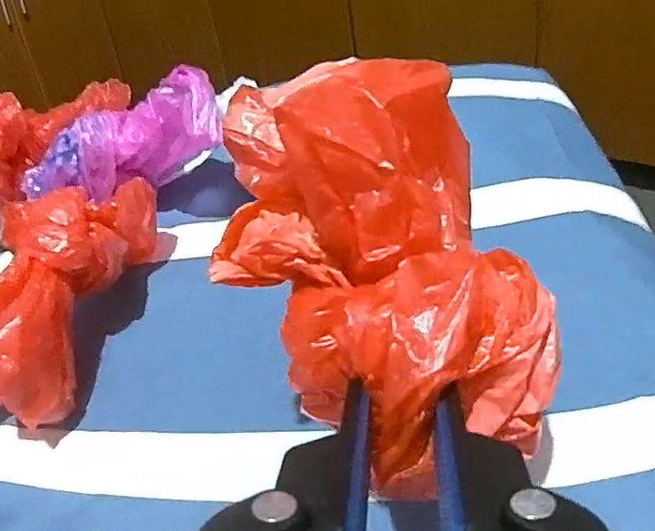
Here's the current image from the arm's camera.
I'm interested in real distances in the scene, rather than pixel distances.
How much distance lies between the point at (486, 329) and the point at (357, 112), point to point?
roughly 56 mm

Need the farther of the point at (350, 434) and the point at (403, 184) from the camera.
the point at (403, 184)

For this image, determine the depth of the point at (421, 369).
roughly 108 mm

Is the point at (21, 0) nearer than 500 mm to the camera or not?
no

